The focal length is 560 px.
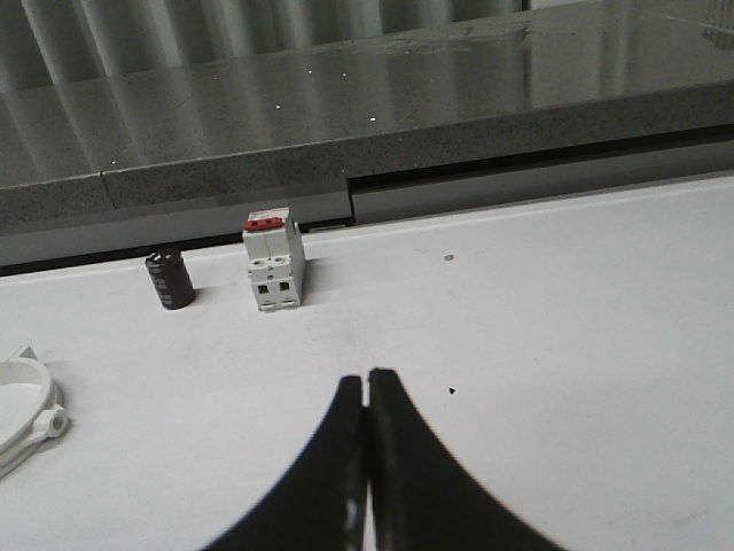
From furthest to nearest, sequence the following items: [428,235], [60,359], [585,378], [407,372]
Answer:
1. [428,235]
2. [60,359]
3. [407,372]
4. [585,378]

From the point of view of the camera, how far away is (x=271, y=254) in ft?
1.492

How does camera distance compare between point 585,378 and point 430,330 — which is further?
point 430,330

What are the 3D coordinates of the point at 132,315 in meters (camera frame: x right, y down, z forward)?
(-0.201, 0.046, 0.494)

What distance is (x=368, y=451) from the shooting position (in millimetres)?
91

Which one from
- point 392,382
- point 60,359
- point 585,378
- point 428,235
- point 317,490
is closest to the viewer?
point 317,490

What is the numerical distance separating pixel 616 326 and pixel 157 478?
0.307 meters

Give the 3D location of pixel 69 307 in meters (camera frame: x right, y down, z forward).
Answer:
(-0.271, 0.041, 0.525)

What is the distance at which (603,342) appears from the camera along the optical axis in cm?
37.3

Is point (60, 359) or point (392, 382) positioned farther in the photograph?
point (60, 359)

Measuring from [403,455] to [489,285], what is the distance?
0.382 metres

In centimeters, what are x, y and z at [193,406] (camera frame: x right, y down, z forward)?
(-11.4, 9.7, 38.1)

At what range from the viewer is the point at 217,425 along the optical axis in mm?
362

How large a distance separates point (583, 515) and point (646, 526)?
0.089ft

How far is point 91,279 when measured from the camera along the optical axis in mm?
564

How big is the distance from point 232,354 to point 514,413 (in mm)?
209

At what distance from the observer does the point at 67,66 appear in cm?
103.8

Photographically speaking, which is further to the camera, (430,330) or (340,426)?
(430,330)

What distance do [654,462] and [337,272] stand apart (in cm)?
28.8

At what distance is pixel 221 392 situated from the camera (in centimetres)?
38.9

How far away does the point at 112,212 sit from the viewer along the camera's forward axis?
575 millimetres

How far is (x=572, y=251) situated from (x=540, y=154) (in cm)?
13.9

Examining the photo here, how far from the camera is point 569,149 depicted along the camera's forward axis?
56.6cm
